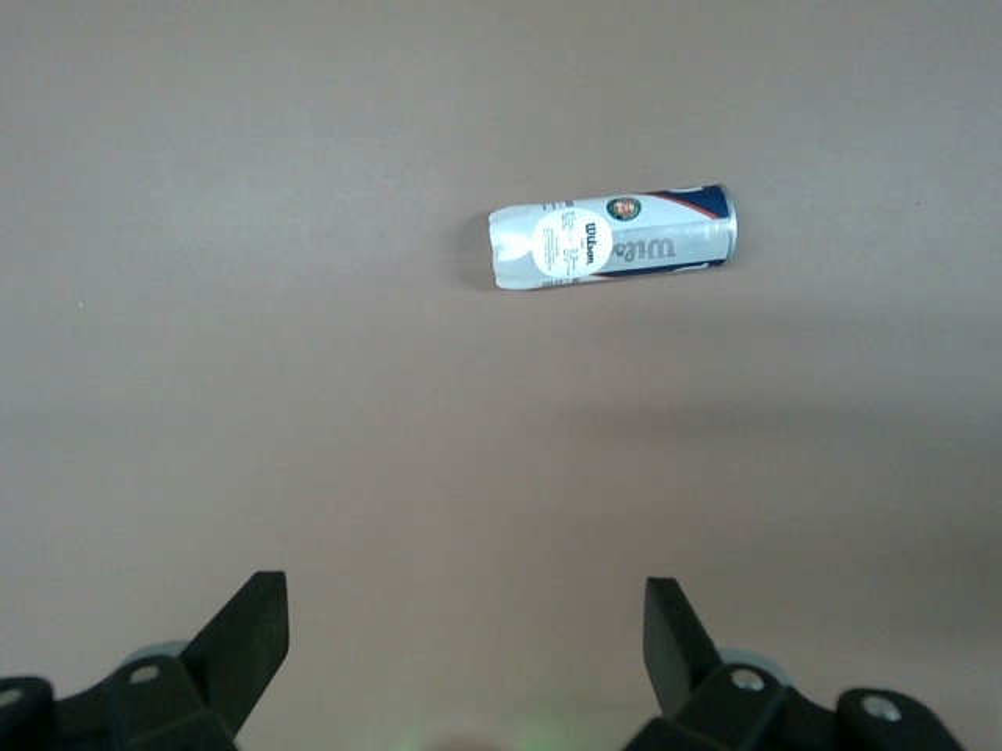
The can at [603, 238] is approximately 2.8 inches in width.
Taking its longest dimension, the can at [603, 238] measures about 8.3 inches.
